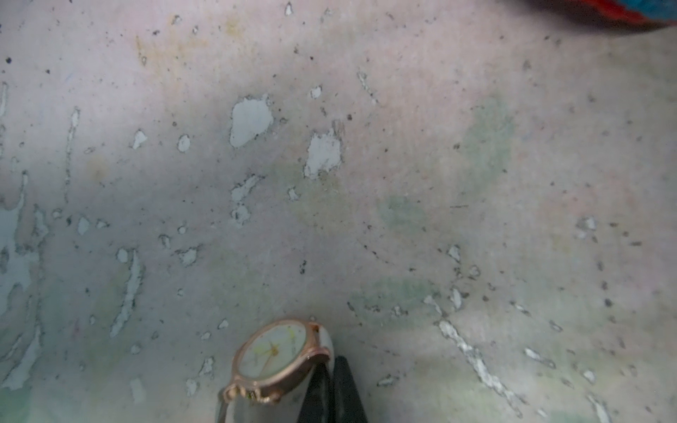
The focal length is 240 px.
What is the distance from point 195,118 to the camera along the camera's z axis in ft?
0.336

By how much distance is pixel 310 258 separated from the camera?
0.096 metres

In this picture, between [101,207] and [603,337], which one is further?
[101,207]

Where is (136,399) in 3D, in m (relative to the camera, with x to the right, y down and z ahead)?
(-0.087, 0.072, 0.106)

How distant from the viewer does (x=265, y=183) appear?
0.098 metres

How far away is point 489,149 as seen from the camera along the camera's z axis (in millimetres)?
87

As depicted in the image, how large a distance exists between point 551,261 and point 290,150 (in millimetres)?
105

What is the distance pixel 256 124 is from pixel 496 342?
122 millimetres

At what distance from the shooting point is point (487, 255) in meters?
0.088

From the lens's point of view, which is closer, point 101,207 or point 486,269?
point 486,269

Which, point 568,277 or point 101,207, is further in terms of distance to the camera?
point 101,207

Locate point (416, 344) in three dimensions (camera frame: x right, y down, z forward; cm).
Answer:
(3.3, 4.2, 9.1)

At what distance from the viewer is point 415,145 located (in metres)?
0.091

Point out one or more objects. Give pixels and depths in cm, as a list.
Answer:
- white dial (272,353): 8.5 cm

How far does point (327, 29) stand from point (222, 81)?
0.048m

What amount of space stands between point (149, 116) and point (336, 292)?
109 millimetres

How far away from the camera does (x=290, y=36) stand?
9.7cm

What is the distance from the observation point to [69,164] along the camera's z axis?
110mm
